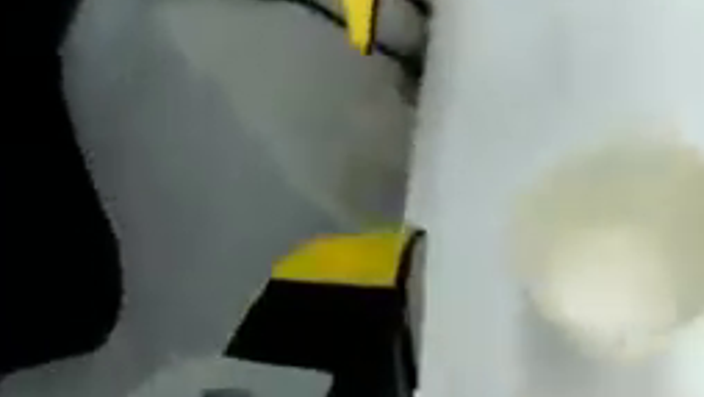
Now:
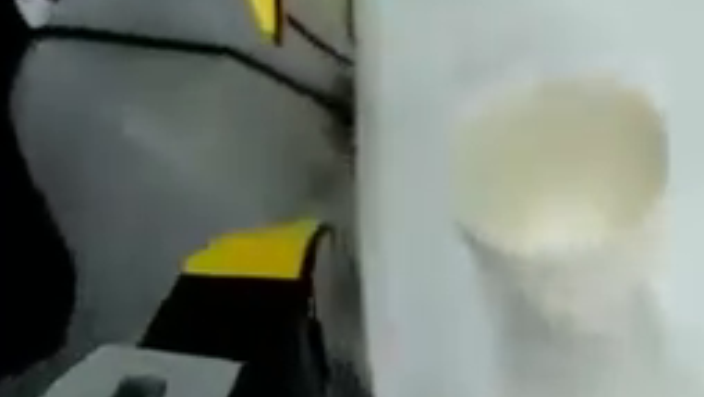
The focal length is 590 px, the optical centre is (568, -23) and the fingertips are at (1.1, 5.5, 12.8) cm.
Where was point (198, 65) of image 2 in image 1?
[267, 12]
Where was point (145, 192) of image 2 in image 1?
[198, 148]
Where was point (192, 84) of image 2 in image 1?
[260, 32]
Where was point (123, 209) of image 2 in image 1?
[173, 165]
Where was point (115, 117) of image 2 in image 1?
[174, 66]
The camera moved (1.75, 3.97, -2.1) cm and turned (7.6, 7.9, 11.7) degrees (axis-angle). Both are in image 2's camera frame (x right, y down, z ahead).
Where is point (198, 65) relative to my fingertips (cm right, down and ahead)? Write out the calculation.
In image 1: (267, 12)
Lens distortion: large, but it has little effect on this depth
Without the rotation = (267, 12) rotated by (-7.6, -7.9, -11.7) degrees = (171, 174)
Shift in y = 174 - 65 = 109 px
Pixels from centre = 174 - (-23) = 197 px
Depth = (focal length * move down - pixels from centre * move ahead) / shift = (590 * 3.97 - 197 * (-2.1)) / 109 = (2342.3 - (-413.7)) / 109 = 2756 / 109 = 25.3 cm
Right of the camera: about -18.7 cm
Down from the camera: about 4.4 cm
From the fingertips = (right, down, depth) - fingertips = (-18.7, 4.4, 25.3) - (1.1, 5.5, 12.8) = (-19.8, -1.1, 12.5) cm
Between the fingers? no
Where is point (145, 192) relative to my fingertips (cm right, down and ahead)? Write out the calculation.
In image 1: (198, 148)
Lens distortion: large, but it has little effect on this depth
Without the rotation = (198, 148) rotated by (-7.6, -7.9, -11.7) degrees = (105, 355)
Shift in y = 355 - 192 = 163 px
Pixels from centre = 355 - (-23) = 378 px
Depth = (focal length * move down - pixels from centre * move ahead) / shift = (590 * 3.97 - 378 * (-2.1)) / 163 = (2342.3 - (-793.8)) / 163 = 3136.1 / 163 = 19.2 cm
Right of the camera: about -18.1 cm
Down from the camera: about 9.2 cm
From the fingertips = (right, down, depth) - fingertips = (-18.1, 9.2, 19.2) - (1.1, 5.5, 12.8) = (-19.2, 3.7, 6.4) cm
Between the fingers? no
